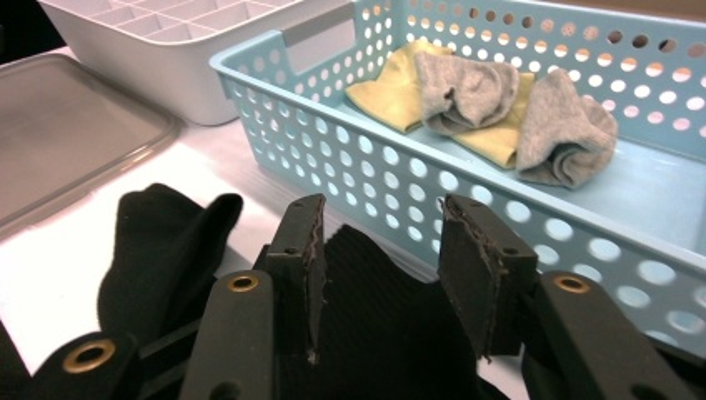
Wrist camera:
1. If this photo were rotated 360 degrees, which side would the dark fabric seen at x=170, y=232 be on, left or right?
left
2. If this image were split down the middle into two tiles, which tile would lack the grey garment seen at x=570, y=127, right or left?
left
